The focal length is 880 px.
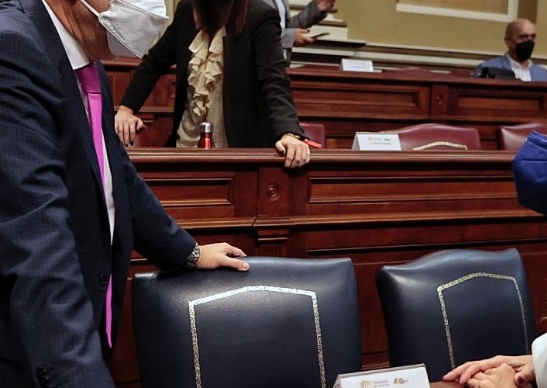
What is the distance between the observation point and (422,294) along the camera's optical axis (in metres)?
1.83

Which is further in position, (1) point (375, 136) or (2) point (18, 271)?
(1) point (375, 136)

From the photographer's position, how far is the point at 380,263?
2.56 meters

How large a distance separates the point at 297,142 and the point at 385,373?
1317 millimetres

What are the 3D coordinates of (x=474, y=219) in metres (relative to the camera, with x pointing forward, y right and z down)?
(2.69, 0.62, 0.08)

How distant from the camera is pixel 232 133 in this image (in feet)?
9.03

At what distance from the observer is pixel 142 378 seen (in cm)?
155

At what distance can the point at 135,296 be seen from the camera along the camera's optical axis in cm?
157

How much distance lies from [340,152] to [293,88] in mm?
1766

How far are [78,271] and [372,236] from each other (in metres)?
1.54

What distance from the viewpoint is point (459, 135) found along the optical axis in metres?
3.73

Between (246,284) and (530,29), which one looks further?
(530,29)

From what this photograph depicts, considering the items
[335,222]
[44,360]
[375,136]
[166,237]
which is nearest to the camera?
[44,360]

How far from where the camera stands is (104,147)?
1375 millimetres

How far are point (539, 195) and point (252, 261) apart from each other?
0.70 meters

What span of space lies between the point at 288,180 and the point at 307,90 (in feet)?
6.43

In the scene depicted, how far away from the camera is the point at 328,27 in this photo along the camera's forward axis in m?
6.05

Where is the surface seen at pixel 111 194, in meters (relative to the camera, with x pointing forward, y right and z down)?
(1.37, -0.24, 0.00)

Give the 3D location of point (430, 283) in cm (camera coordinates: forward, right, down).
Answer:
(185, 33, 19)

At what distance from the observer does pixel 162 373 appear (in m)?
1.54

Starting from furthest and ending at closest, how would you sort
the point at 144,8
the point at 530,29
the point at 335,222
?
1. the point at 530,29
2. the point at 335,222
3. the point at 144,8

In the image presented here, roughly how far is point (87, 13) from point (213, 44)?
1433 mm
